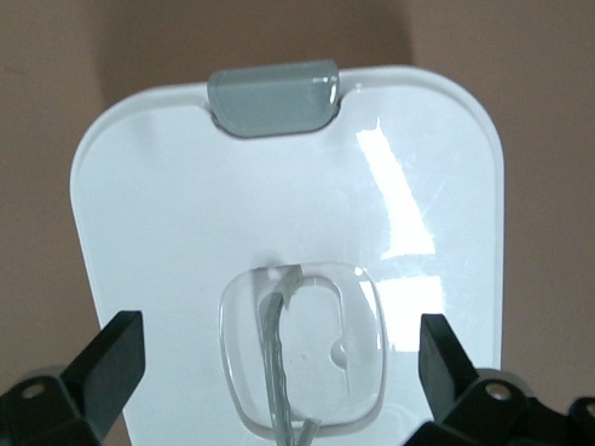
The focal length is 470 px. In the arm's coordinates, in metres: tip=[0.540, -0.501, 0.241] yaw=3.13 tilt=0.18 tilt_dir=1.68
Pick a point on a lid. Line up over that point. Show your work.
Lid: at (287, 252)
Going straight down, the gripper lands at: (287, 228)
Error right in the picture ≈ -0.001 m
Error up in the picture ≈ -0.015 m
Picture right, in the arm's axes = (cos(yaw), sin(yaw)) = (cos(3.13), sin(3.13)) = (-1.000, 0.012)
Picture up, in the arm's axes = (-sin(yaw), cos(yaw)) = (-0.012, -1.000)
Move = error right × picture right + error up × picture up = -0.001 × (-1.000, 0.012) + (-0.015) × (-0.012, -1.000) = (0.001, 0.015) m
New position = tip + move = (0.540, -0.501) + (0.001, 0.015) = (0.541, -0.486) m
Distance to move = √(0.001² + 0.015²) = 0.015 m
Lined up already (within 0.02 m)? 0.015 < 0.02, so yes
